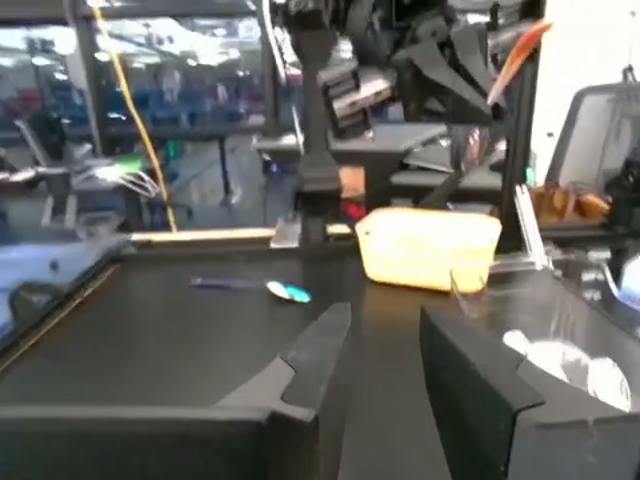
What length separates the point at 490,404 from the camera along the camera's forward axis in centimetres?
6.4

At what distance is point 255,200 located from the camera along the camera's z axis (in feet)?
11.908

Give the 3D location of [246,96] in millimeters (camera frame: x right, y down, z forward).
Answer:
(-597, -1164, 3549)

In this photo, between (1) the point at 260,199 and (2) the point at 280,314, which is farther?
(1) the point at 260,199

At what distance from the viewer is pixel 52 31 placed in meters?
3.352

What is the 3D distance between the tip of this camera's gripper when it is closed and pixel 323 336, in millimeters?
30

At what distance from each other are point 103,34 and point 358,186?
310.6 centimetres

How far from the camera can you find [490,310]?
0.566 m

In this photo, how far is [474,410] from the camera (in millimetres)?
70

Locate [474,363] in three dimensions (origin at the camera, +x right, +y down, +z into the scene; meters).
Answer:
(0.026, 0.021, 0.070)

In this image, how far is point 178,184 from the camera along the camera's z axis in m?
3.561

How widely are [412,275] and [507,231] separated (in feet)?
0.883

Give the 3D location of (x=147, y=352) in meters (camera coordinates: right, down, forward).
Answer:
(-0.198, 0.130, 0.506)

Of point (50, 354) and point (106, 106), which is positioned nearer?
point (50, 354)

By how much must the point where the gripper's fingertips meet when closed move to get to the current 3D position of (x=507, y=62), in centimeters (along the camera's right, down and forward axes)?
(12.9, -15.8, 21.8)

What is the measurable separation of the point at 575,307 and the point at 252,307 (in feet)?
1.431

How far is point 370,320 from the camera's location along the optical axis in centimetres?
54.6

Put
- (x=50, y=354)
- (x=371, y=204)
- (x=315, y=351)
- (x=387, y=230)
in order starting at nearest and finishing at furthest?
1. (x=315, y=351)
2. (x=50, y=354)
3. (x=387, y=230)
4. (x=371, y=204)

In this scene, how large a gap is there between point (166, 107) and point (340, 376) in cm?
382.4

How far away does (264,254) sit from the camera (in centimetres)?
78.2

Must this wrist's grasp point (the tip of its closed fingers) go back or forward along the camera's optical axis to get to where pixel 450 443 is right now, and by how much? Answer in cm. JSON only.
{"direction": "back", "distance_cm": 2.6}

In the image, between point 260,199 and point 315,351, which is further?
point 260,199

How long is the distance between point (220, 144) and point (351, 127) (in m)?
3.361

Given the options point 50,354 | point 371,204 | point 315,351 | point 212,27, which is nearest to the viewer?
point 315,351

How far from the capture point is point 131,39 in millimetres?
3394

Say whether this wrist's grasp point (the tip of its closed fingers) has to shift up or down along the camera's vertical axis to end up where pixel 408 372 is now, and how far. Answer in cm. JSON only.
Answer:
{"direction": "down", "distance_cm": 11.8}

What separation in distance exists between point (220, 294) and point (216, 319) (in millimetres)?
74
